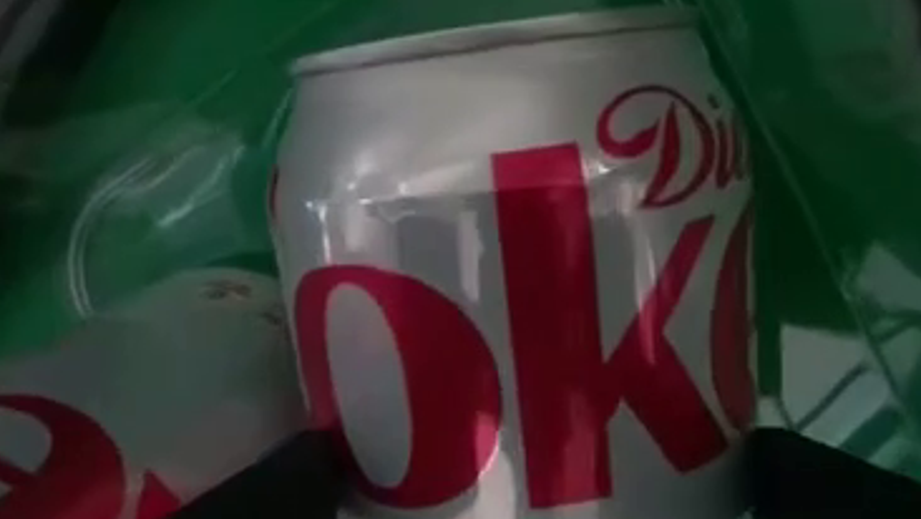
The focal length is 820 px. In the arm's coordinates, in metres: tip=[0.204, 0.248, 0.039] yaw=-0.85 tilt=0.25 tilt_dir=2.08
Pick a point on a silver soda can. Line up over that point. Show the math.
Silver soda can: pixel (519, 321)
Where the gripper would land: (539, 469)
Error right in the picture ≈ 0.000 m
Error up in the picture ≈ 0.025 m
Picture right, in the arm's axes = (cos(yaw), sin(yaw)) = (cos(-0.85), sin(-0.85)) = (0.660, -0.751)
Picture up, in the arm's axes = (-sin(yaw), cos(yaw)) = (0.751, 0.660)
Move = error right · picture right + error up · picture up = 0.000 · (0.660, -0.751) + 0.025 · (0.751, 0.660) = (0.019, 0.017) m
New position = tip + move = (0.204, 0.248) + (0.019, 0.017) = (0.223, 0.265) m
Length of the move = √(0.019² + 0.017²) = 0.025 m
Already lined up (within 0.02 m)? 0.025 ≥ 0.02, so no
